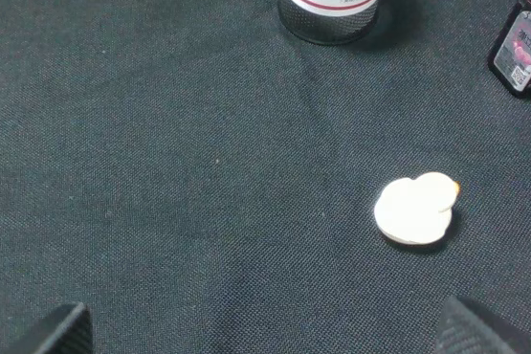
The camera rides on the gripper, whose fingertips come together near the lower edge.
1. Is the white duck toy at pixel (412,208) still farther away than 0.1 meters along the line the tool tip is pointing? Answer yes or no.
yes
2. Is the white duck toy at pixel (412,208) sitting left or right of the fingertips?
right
